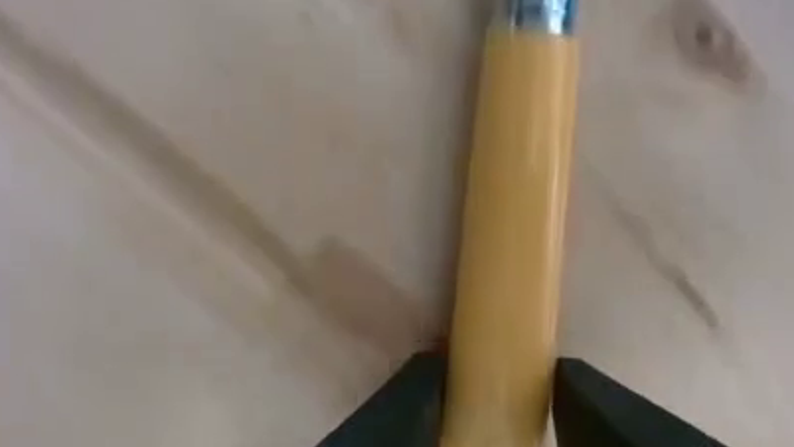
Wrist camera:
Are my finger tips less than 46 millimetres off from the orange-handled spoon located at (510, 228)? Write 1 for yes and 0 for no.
1
